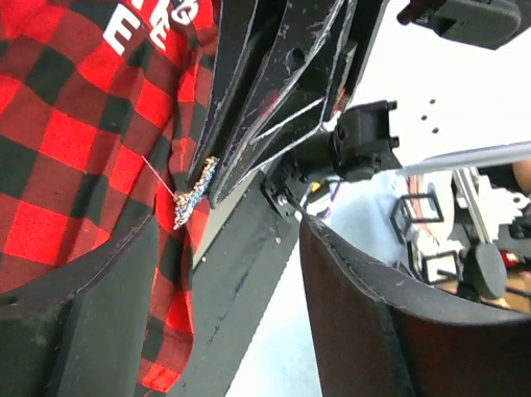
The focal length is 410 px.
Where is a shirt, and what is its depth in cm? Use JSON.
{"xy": [49, 45], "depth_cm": 31.3}
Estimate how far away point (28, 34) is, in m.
0.308
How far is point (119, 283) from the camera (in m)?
0.098
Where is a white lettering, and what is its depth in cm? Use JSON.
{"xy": [121, 17], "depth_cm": 35.7}
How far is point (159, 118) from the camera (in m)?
0.411
